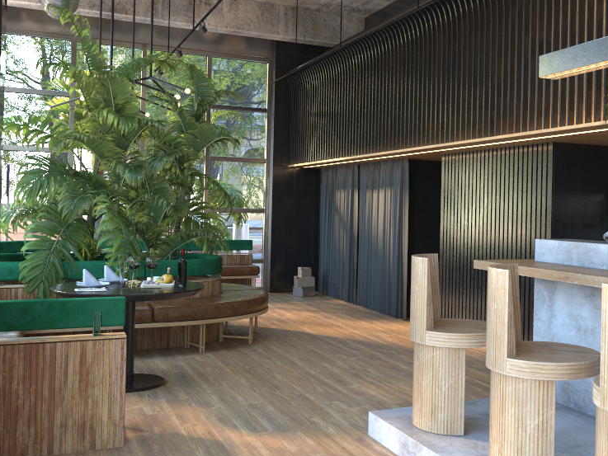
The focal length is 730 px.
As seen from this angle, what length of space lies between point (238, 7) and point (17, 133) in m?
4.27

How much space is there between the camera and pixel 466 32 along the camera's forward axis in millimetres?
6908

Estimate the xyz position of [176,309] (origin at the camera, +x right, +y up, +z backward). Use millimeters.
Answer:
(-1133, -732, -6869)

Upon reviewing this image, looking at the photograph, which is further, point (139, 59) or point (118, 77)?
point (139, 59)

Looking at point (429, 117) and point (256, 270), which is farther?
point (256, 270)

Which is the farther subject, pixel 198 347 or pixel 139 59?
pixel 139 59

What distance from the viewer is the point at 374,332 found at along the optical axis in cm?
818

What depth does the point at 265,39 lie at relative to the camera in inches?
469

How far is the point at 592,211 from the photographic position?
6544mm

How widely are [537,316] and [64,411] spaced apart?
116 inches

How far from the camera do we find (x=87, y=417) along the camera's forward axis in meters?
4.32

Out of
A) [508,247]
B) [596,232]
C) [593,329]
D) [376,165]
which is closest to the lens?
[593,329]

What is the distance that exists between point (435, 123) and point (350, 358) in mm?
2527

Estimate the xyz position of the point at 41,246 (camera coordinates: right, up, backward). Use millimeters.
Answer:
(-2286, -161, -6874)

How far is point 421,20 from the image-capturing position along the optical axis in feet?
25.1

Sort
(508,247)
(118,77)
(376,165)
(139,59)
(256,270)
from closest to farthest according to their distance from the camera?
(508,247), (118,77), (139,59), (376,165), (256,270)

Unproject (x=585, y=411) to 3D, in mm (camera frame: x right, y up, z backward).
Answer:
(1733, -1142, -4373)

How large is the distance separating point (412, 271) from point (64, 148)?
501 centimetres

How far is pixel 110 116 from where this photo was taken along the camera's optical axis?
7.21 metres

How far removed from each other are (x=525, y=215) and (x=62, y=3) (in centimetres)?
540

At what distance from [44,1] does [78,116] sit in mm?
2933

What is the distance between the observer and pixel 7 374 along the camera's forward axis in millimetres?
4188

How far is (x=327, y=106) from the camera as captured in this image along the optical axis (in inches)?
411
